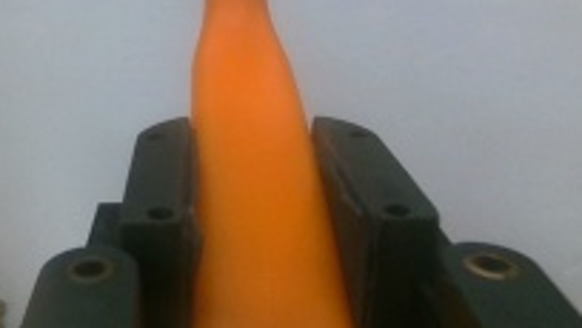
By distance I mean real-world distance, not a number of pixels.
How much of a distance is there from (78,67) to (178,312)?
232mm

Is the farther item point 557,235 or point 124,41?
point 124,41

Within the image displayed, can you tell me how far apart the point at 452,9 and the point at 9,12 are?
235 mm

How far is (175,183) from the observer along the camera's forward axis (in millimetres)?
84

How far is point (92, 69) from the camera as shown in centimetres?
28.1

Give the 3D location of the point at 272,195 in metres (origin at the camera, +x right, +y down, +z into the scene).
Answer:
(-0.003, 0.004, 0.090)

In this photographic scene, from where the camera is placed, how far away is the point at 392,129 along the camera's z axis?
0.796 ft

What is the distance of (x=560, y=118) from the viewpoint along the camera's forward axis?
0.803 feet

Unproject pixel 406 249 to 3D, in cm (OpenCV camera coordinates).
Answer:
(1.4, 1.0, 8.0)

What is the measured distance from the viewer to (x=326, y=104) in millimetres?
255

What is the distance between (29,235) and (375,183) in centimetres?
15.7

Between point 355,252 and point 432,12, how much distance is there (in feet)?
0.803

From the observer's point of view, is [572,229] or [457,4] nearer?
[572,229]

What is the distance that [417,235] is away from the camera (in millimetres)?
79

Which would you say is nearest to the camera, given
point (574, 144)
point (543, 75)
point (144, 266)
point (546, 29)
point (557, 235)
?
point (144, 266)

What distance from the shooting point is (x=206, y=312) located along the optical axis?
7.9 cm

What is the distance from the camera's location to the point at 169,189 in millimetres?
83

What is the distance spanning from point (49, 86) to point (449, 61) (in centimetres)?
17.7

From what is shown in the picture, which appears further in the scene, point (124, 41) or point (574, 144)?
point (124, 41)

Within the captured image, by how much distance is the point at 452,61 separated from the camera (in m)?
0.274

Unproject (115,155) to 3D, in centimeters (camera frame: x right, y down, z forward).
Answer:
(-6.9, -0.3, 23.6)

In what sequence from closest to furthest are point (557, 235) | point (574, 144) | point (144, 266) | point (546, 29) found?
point (144, 266) → point (557, 235) → point (574, 144) → point (546, 29)
